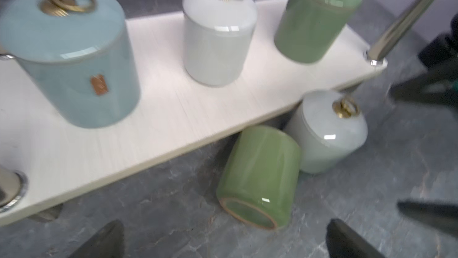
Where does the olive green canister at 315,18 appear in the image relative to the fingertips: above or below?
above
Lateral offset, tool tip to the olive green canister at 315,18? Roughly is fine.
11 centimeters to the right
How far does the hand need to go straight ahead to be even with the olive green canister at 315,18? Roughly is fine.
roughly 20 centimeters
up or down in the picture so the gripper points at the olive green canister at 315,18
up
